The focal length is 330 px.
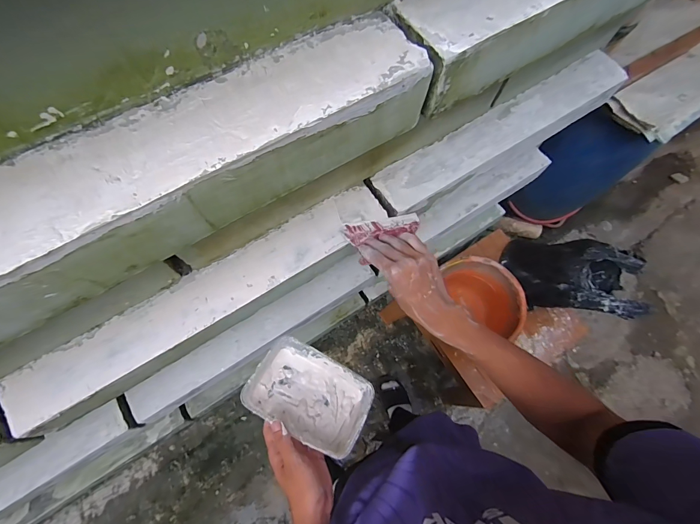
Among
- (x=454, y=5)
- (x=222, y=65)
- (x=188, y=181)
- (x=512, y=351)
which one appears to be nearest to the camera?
(x=188, y=181)

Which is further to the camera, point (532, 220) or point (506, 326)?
point (532, 220)

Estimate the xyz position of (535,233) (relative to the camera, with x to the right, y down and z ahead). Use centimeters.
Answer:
(93.8, -14.4, 169.6)

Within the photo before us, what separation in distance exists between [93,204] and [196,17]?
155mm

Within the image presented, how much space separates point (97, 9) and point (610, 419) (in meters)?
0.619

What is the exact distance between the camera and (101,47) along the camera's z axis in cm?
23.0

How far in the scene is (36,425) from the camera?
431 mm

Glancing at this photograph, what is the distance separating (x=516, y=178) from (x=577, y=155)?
0.514 metres

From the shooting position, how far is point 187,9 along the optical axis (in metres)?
0.240

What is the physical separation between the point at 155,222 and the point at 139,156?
5.1 cm

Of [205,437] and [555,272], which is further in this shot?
[205,437]

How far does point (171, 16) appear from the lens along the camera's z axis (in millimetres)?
239

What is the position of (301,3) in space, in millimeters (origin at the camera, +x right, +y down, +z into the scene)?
(-40, -213, 276)

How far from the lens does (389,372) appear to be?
148.6cm

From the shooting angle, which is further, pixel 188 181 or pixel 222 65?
pixel 222 65

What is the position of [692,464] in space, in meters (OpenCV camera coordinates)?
(0.281, 0.167, 0.275)

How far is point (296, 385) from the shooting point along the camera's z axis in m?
0.513

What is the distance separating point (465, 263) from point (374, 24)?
0.839m

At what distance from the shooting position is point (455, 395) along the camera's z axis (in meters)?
1.453

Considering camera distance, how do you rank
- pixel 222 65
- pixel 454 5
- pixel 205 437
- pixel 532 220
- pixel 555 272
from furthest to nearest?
1. pixel 532 220
2. pixel 205 437
3. pixel 555 272
4. pixel 454 5
5. pixel 222 65

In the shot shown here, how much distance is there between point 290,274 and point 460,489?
0.359m

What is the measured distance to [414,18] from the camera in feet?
1.043

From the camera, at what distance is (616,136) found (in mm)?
1064
